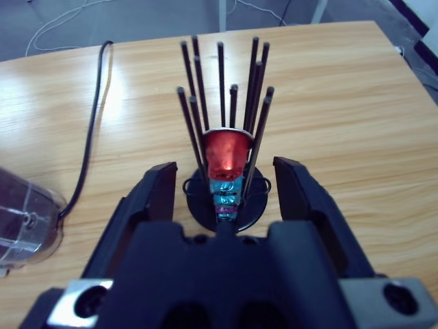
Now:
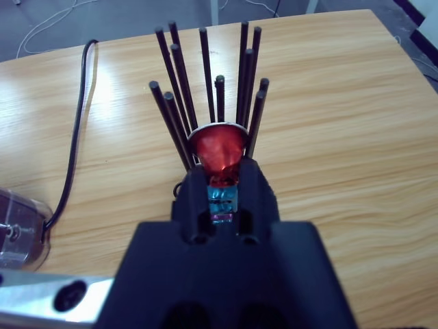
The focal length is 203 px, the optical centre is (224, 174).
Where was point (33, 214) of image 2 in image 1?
[49, 204]
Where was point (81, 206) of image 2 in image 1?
[93, 198]
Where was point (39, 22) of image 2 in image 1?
[49, 21]
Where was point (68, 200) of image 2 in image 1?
[81, 192]
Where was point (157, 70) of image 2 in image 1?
[168, 72]
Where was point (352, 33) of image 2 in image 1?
[356, 43]
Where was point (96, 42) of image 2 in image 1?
[111, 43]
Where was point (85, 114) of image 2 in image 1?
[99, 112]
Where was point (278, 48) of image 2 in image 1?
[284, 55]
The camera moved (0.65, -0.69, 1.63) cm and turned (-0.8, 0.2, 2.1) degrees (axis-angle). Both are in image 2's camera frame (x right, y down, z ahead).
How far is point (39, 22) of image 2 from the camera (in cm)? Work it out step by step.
Same point in image 1: (49, 21)
Lens distortion: too large to triangulate
Depth by eye ~ 172.0 cm
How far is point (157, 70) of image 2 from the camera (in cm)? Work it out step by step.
Same point in image 1: (168, 72)
Lens distortion: small
With the camera's turn undone = (168, 72) rotated by (0.8, -0.2, -2.1) degrees = (163, 70)
Disparity in x = 163 - 157 = 6 px, too small to triangulate
Depth by eye ~ 36.5 cm
